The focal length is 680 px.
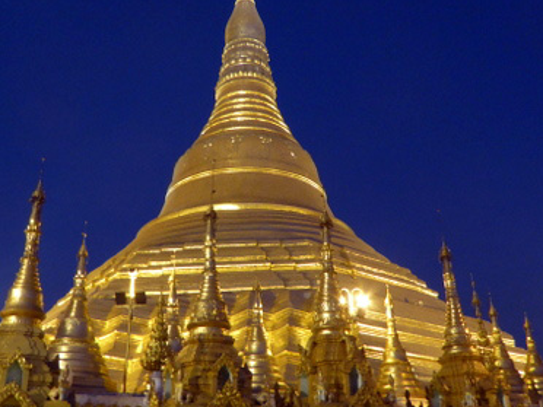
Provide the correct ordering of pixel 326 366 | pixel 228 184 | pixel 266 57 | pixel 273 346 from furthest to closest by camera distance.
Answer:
pixel 266 57
pixel 228 184
pixel 273 346
pixel 326 366

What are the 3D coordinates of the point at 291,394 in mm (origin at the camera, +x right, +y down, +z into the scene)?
(339, 3322, 11783)

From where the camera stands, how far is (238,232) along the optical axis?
27.1m

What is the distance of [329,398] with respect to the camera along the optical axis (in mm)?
10751

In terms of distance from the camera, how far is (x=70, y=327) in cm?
1673

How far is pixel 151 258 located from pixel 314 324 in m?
14.8

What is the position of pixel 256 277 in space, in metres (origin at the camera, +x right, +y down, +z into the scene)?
(-0.55, 2.64, 24.01)

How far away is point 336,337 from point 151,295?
42.5 ft

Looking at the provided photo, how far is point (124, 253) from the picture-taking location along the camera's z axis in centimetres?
2887

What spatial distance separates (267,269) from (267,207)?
17.7ft

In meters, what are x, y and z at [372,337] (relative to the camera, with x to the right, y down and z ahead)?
(3.23, 4.29, 21.73)

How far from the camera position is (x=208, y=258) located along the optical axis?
42.5 feet

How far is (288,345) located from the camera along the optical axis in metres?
20.0

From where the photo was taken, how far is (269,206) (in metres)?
29.8

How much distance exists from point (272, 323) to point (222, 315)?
30.0 feet

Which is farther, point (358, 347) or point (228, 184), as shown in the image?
point (228, 184)

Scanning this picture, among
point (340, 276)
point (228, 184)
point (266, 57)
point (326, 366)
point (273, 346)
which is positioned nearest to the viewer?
point (326, 366)

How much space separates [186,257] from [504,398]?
15243mm

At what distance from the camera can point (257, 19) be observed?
4216 cm

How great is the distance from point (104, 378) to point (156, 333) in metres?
2.35

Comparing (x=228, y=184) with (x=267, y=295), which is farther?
(x=228, y=184)

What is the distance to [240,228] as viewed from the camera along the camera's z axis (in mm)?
27563

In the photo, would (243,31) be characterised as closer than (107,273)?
No
